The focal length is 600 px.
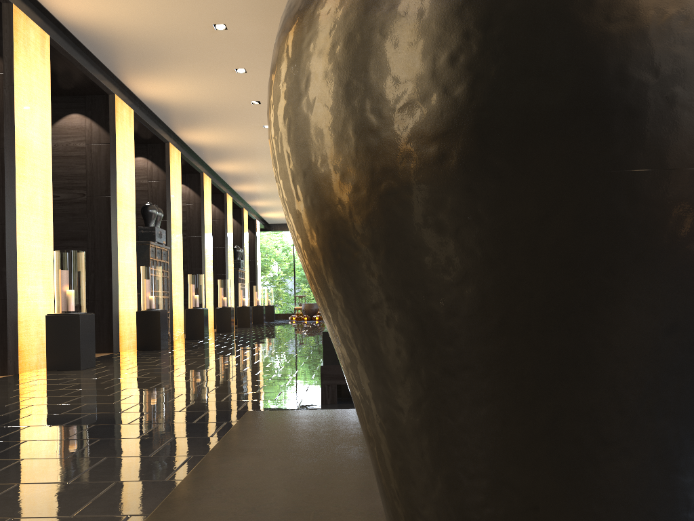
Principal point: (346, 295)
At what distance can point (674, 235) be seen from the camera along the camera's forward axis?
21 centimetres

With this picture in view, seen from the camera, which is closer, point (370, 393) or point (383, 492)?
point (370, 393)

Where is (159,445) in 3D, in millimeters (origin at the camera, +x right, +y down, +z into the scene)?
(-969, 772, 3104)

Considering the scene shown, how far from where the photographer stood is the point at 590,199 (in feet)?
0.68

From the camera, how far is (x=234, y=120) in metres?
11.9

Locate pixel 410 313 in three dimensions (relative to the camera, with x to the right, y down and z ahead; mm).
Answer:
(27, 7, 252)

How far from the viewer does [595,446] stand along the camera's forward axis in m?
0.24

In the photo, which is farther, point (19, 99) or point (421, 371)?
point (19, 99)

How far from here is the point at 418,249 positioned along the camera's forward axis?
24cm

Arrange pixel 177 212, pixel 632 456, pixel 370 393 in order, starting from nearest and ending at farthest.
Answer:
1. pixel 632 456
2. pixel 370 393
3. pixel 177 212

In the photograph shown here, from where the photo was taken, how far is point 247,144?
13.7 m

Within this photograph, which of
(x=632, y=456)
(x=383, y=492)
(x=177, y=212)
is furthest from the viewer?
(x=177, y=212)

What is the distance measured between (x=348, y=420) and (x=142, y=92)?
10.6 m

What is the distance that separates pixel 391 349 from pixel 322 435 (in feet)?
2.25

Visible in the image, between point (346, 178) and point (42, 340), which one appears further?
point (42, 340)

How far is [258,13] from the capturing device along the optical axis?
7.58m

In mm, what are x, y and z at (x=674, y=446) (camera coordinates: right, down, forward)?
(130, 60, 238)

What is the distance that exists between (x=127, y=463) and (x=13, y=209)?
5111 millimetres

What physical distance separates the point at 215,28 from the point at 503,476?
869 centimetres

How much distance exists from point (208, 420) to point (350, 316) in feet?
11.9

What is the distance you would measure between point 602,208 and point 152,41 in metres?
9.25

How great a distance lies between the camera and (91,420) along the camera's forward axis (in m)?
3.85

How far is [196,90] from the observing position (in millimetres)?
10240
